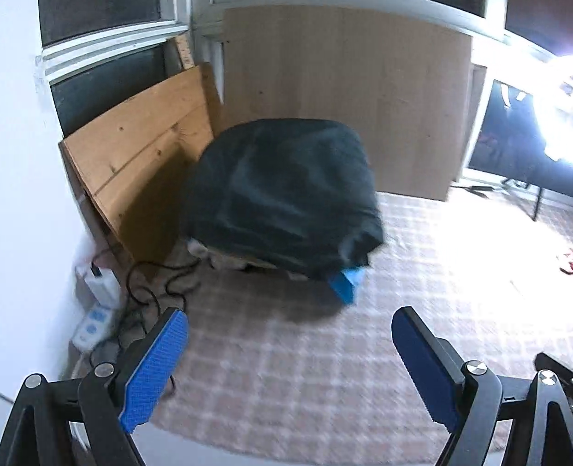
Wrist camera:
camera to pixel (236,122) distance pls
57.8 cm

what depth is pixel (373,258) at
44.1 cm

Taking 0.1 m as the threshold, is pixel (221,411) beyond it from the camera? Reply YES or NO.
YES

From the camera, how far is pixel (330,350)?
32.9 cm

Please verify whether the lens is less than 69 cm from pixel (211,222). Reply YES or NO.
YES

